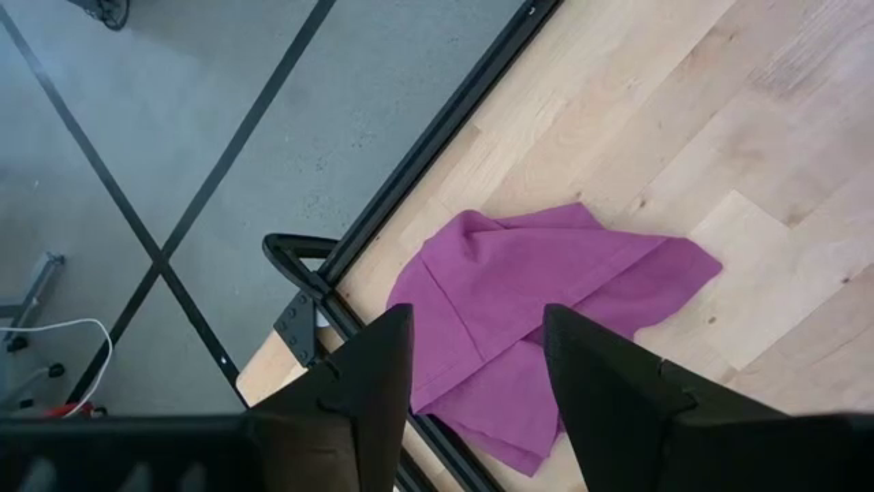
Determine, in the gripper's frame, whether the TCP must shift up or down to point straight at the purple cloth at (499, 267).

down

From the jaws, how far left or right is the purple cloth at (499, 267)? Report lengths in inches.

right by 1.4 in

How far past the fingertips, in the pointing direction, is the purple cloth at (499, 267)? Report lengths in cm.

24.0 cm

